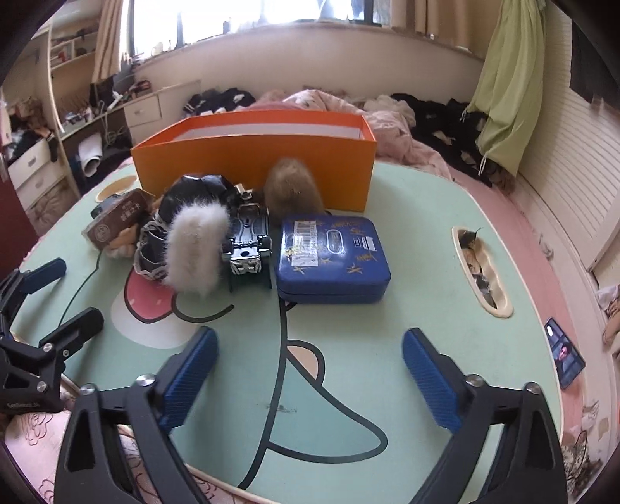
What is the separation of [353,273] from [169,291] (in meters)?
0.119

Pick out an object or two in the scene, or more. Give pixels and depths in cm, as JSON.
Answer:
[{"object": "green cartoon table", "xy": [348, 368], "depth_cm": 11.0}, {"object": "orange box", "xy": [252, 171], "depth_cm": 19.0}]

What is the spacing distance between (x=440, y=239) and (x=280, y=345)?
0.162 m

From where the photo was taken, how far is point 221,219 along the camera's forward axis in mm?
124

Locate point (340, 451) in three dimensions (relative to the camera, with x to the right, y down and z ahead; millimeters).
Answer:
(13, 82, 80)

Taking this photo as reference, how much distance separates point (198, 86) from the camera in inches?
45.38

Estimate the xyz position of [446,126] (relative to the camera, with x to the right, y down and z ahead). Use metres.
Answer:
(0.674, -0.677, 0.898)

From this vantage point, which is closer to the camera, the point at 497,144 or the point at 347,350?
the point at 347,350

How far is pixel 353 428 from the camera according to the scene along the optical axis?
0.289 feet

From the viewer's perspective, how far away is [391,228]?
0.195 m

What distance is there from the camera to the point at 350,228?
0.517ft

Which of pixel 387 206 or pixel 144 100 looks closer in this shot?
pixel 387 206

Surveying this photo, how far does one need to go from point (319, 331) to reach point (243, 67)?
1.595 m

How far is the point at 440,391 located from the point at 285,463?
0.230 ft

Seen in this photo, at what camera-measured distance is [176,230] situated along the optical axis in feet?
0.386

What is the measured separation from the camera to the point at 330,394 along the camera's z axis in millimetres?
101

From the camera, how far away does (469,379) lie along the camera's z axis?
2.48 inches
